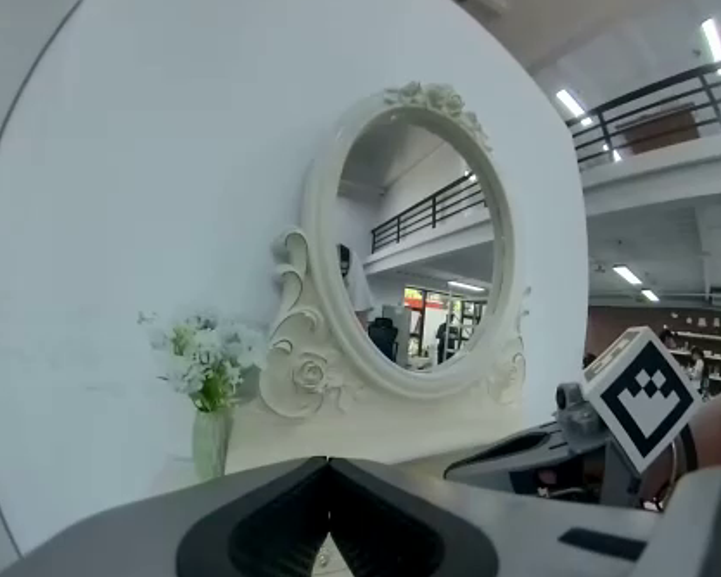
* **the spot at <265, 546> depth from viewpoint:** 51 millimetres
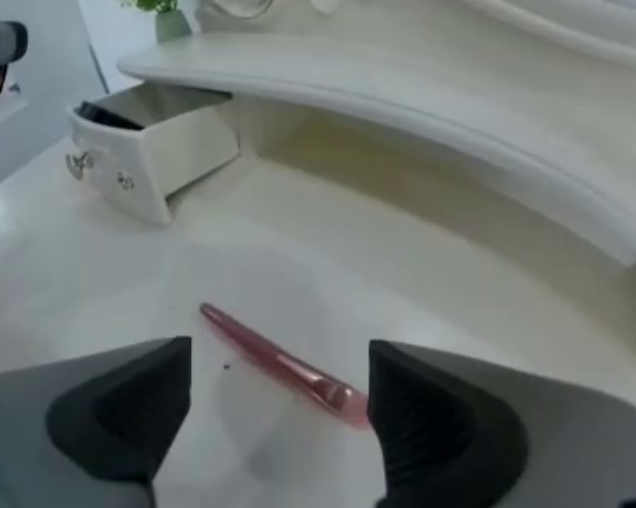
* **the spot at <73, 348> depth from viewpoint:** 119 millimetres
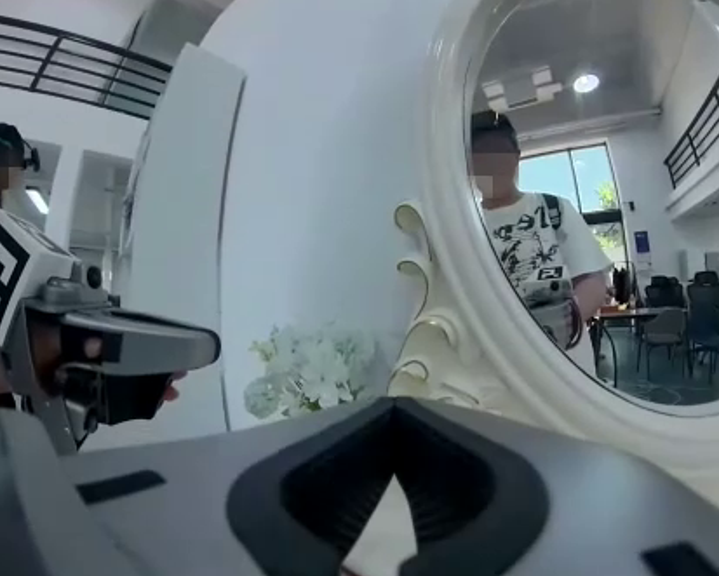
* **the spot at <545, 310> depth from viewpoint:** 201 millimetres
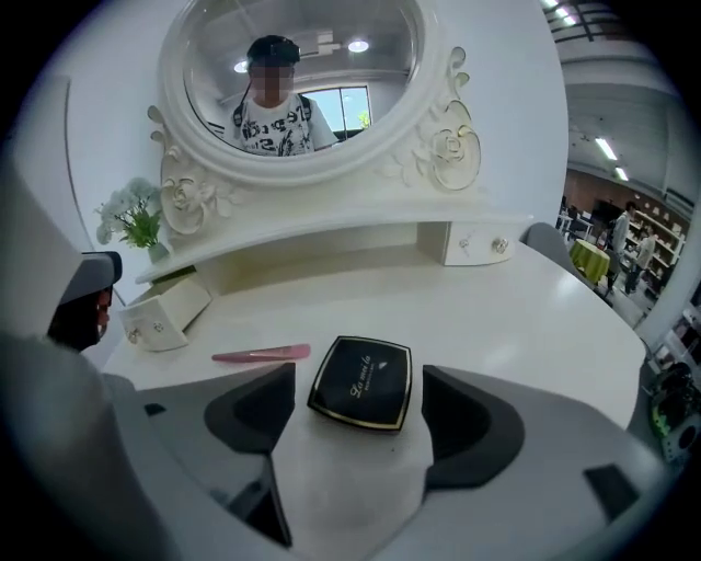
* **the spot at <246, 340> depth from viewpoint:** 167 millimetres
